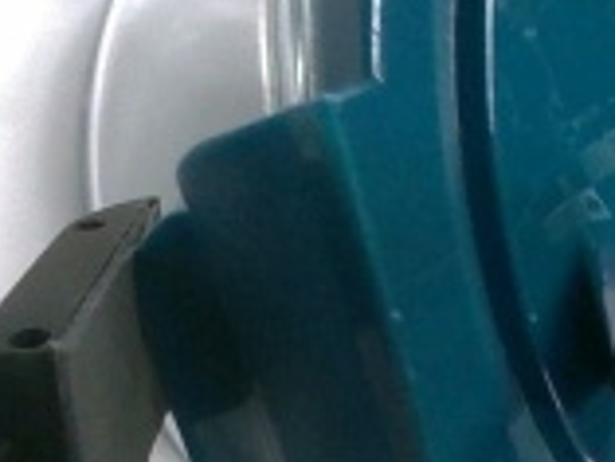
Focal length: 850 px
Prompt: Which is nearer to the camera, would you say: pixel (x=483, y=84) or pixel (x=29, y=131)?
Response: Pixel (x=483, y=84)

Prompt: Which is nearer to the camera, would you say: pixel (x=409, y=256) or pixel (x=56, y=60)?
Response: Pixel (x=409, y=256)

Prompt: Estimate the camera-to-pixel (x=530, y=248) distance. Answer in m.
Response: 0.095 m

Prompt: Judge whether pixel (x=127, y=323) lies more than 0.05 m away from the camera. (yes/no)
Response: Yes

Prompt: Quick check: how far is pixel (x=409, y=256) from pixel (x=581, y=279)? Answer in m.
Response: 0.034 m

